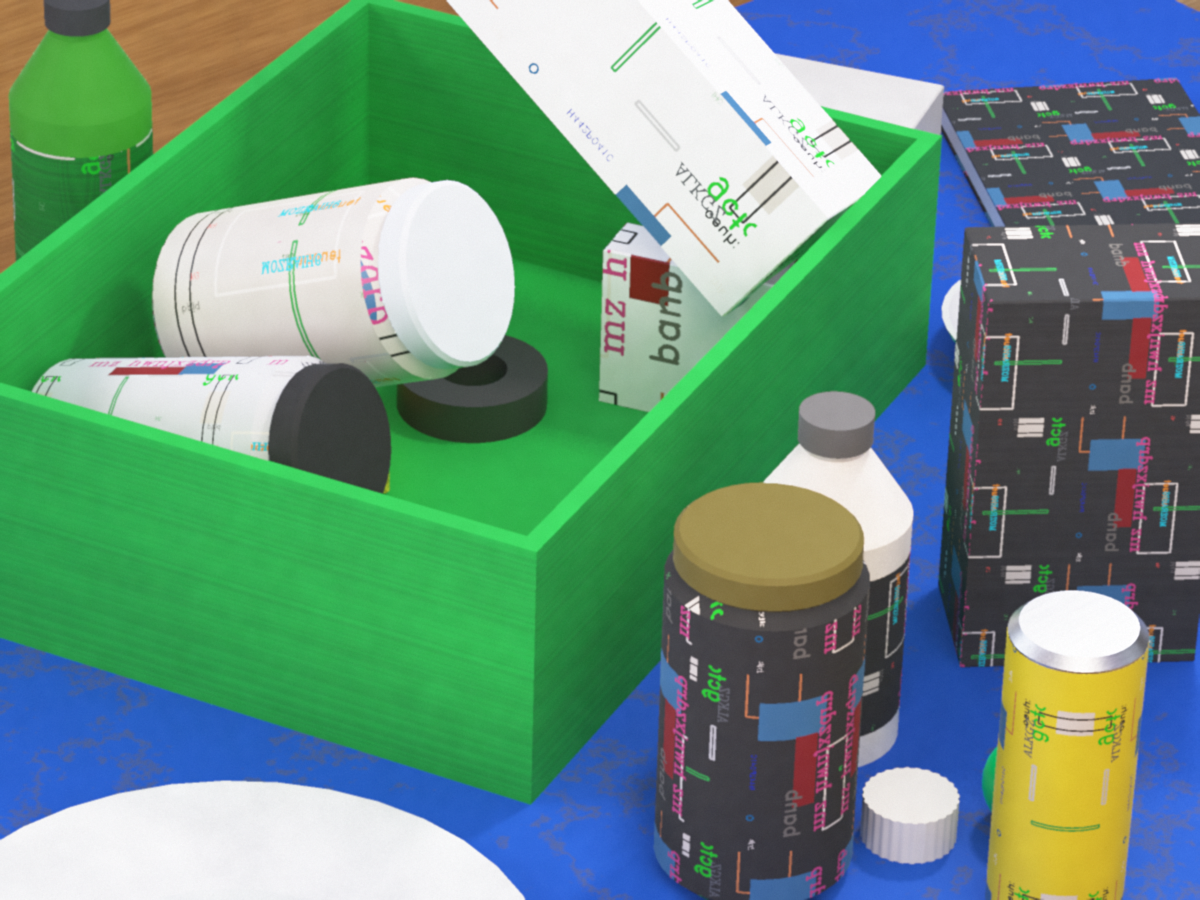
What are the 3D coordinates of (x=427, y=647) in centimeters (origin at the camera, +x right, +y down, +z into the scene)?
(-6.9, 7.8, 188.3)

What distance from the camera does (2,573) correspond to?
1.972 meters

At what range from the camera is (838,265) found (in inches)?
81.18

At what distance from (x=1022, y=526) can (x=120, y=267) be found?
42.3 cm

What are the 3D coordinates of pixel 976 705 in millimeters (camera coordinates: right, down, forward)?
(156, 106, 1965)

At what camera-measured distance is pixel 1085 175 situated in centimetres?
234.0

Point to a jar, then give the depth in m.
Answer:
[761,693], 1.781 m

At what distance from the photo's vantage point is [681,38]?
6.789ft

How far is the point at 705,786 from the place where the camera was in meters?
1.811

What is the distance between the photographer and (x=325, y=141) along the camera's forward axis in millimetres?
2241

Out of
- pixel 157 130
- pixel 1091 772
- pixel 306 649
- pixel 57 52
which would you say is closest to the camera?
pixel 1091 772

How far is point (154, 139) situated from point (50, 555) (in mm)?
615

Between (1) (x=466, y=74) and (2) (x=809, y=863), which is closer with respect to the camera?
(2) (x=809, y=863)

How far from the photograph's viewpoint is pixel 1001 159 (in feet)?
7.717

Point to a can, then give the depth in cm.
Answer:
(1067, 749), 177.3 cm

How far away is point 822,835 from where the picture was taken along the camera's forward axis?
5.992 feet

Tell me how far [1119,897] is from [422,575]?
0.983 feet

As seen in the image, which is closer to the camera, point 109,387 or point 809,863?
point 809,863

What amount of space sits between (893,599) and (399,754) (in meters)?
0.210
